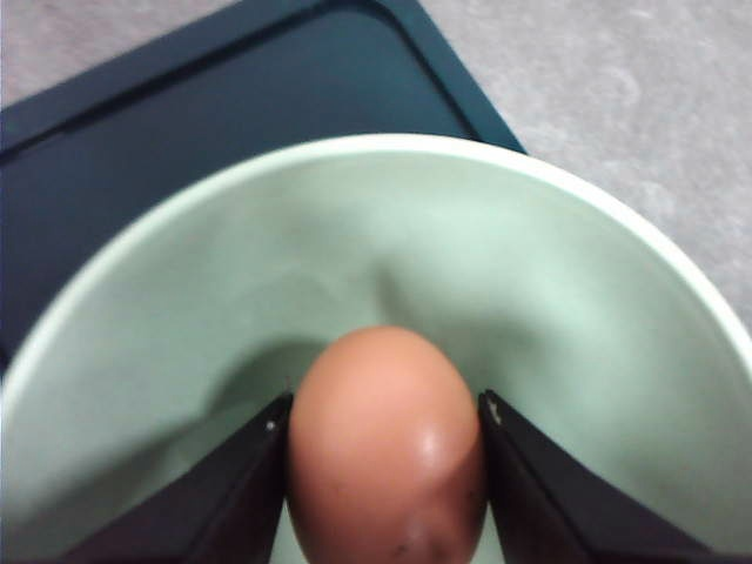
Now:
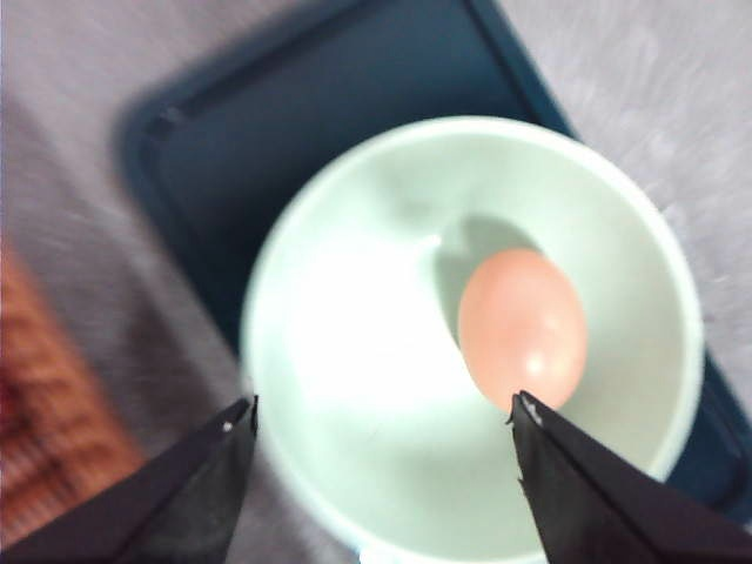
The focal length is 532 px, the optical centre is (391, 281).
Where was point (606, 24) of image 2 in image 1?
[573, 62]
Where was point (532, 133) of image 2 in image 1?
[490, 153]
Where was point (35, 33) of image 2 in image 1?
out of view
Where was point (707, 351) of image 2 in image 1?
out of view
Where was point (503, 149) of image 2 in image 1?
[449, 181]
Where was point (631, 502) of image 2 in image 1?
on the gripper
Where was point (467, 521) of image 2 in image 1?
out of view
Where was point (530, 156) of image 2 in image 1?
[489, 191]
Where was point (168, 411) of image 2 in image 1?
out of view
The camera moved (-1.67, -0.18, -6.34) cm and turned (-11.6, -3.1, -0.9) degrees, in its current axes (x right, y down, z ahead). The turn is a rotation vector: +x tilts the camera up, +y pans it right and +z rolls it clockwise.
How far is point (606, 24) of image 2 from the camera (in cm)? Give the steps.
Match in image 1: (573, 62)
Lens distortion: small
Corrected for the turn = (573, 62) rotated by (11.6, 3.1, 0.9) degrees = (634, -81)
Shift in y = -81 - 24 = -105 px
Pixels from centre = -81 - 281 = -362 px
Depth = (focal length × move down - pixels from centre × move ahead) / shift = (532 × (-0.18) - (-362) × (-6.34)) / (-105) = (-95.76 - 2295.08) / (-105) = -2390.84 / (-105) = 22.8 cm
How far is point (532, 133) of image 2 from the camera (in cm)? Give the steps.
Match in image 1: (490, 153)
Lens distortion: small
Corrected for the turn = (490, 153) rotated by (11.6, 3.1, 0.9) degrees = (532, 31)
Shift in y = 31 - 133 = -102 px
Pixels from centre = 31 - 281 = -250 px
Depth = (focal length × move down - pixels from centre × move ahead) / shift = (532 × (-0.18) - (-250) × (-6.34)) / (-102) = (-95.76 - 1585) / (-102) = -1680.76 / (-102) = 16.5 cm
